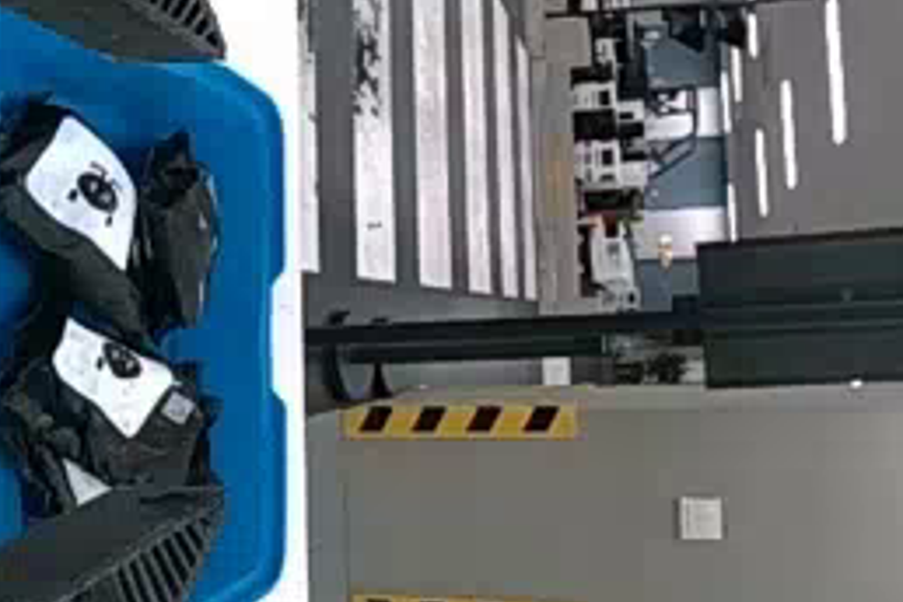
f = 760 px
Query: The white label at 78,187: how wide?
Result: 6.0cm
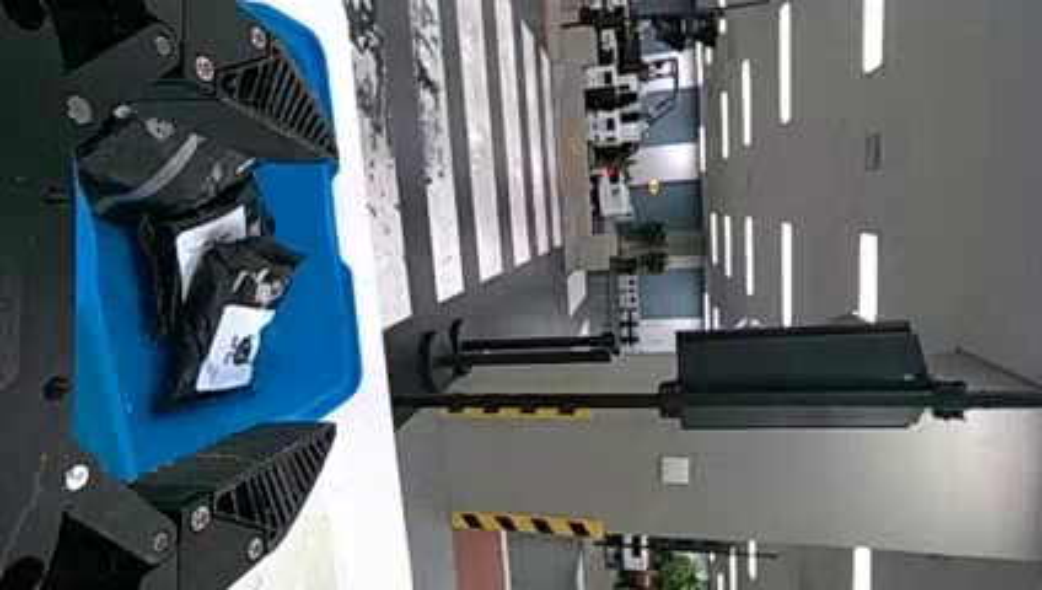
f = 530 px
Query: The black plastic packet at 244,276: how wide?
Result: 5.7cm
